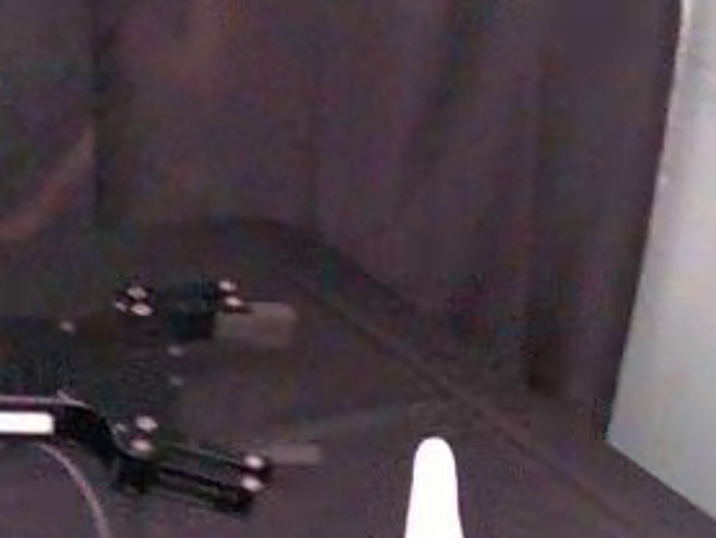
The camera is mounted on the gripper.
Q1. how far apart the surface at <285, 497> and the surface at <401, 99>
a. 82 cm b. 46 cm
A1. b

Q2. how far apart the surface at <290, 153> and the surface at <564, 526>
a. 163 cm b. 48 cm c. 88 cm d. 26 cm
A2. b

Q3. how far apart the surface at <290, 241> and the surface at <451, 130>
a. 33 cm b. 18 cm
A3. b

